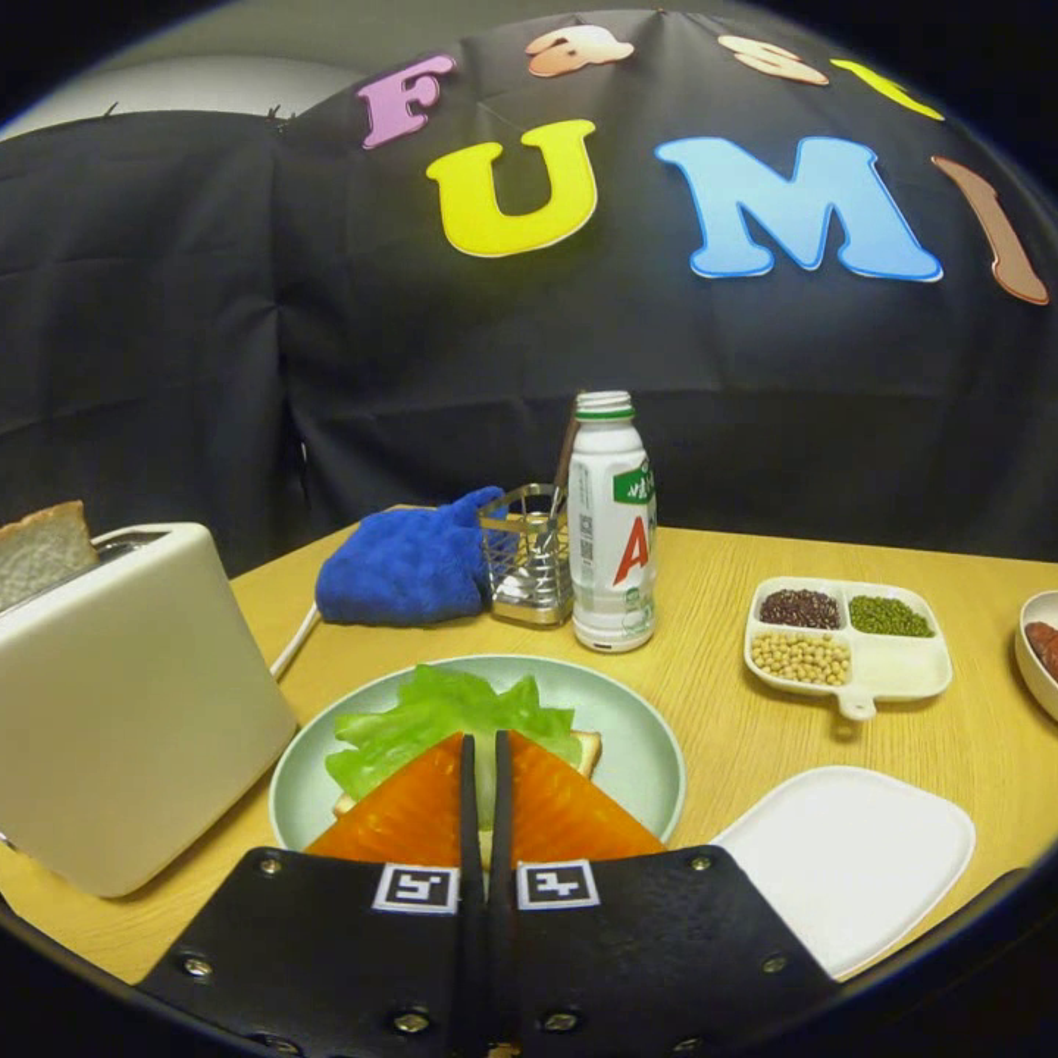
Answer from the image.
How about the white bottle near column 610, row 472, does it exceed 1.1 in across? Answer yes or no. Yes
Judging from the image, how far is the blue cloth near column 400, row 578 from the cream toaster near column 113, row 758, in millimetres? 299
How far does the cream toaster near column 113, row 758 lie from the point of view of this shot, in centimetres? 15.1
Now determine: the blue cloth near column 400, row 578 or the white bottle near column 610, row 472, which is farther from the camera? blue cloth
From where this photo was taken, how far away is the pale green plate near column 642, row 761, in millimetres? 211
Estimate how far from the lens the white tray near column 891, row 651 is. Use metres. 0.240
